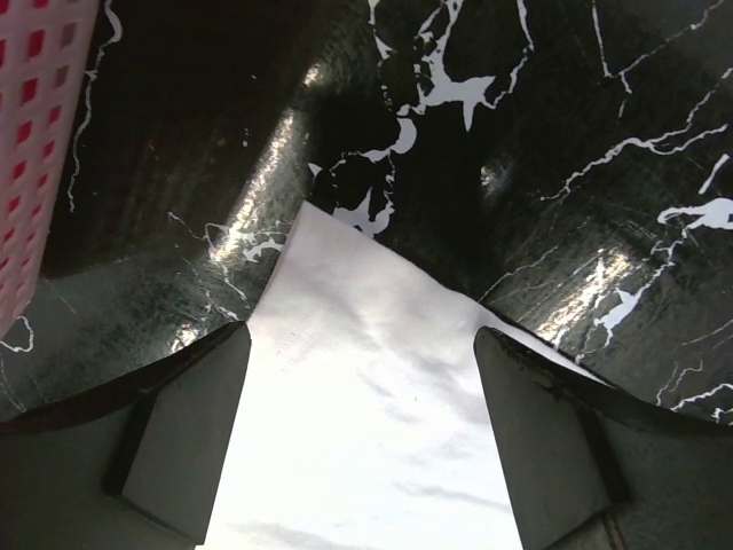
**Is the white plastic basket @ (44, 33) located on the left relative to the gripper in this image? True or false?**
True.

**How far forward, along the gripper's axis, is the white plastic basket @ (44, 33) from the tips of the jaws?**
That'd be 2.4 centimeters.

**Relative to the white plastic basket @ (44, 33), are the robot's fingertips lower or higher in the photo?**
The robot's fingertips are lower in the photo.

